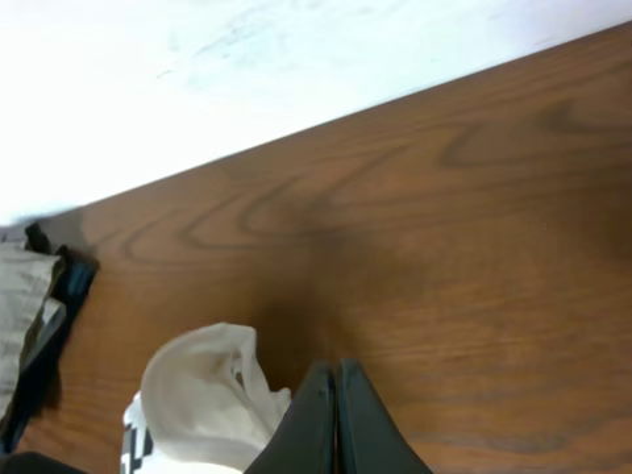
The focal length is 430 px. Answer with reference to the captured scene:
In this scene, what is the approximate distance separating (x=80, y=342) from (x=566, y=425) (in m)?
0.554

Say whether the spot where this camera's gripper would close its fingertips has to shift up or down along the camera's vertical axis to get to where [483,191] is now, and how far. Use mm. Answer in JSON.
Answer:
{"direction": "up", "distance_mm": 73}

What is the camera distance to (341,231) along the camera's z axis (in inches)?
16.61

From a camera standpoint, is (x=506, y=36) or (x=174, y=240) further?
(x=174, y=240)

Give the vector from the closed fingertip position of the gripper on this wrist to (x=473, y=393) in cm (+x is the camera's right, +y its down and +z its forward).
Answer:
(11.0, 7.8, 20.9)

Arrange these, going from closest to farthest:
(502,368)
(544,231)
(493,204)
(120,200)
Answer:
(502,368) → (544,231) → (493,204) → (120,200)

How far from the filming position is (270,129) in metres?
0.507

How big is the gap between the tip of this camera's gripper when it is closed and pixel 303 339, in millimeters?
307

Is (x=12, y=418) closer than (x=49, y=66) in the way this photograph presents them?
No

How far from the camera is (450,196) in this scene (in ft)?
1.233

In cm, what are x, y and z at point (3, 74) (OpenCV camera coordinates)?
(-32.7, -17.0, 45.5)

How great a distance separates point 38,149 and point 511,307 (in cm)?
60.1

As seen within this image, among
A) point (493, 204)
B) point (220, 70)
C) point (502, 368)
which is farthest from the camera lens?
point (220, 70)

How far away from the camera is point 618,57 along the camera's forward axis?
345mm

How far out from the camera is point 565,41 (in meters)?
0.373

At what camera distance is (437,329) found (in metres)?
0.335

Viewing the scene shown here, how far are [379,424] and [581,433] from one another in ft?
0.887

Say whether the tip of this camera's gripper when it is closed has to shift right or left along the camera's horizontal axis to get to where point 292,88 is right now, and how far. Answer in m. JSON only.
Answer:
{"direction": "left", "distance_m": 0.027}

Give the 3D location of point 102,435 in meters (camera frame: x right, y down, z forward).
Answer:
(-0.236, 0.219, 0.477)

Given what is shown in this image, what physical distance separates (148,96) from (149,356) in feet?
0.945

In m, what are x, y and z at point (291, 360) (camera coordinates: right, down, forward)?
(-0.022, 0.113, 0.393)

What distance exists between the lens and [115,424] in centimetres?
47.4

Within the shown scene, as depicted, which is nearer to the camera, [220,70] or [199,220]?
[220,70]

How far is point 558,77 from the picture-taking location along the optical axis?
367mm

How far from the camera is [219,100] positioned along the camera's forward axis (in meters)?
0.468

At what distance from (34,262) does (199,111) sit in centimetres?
30.8

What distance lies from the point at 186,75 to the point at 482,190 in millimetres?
312
